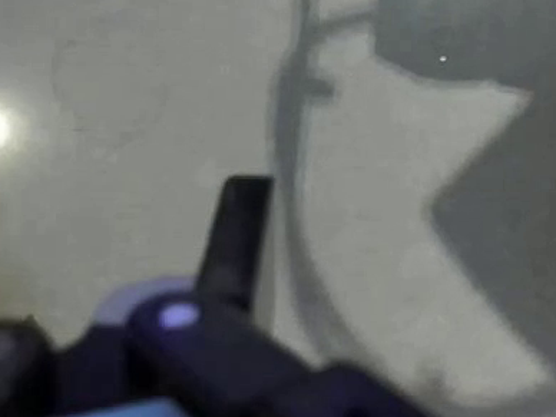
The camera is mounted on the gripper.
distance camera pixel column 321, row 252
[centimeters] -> Around 41.5 centimeters.
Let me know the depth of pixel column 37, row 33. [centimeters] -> Around 45.3 centimeters.
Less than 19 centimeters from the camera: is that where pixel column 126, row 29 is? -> No.
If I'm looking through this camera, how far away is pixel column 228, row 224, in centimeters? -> Around 13.9 centimeters.
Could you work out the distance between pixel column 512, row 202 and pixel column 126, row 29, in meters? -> Around 0.173 meters.
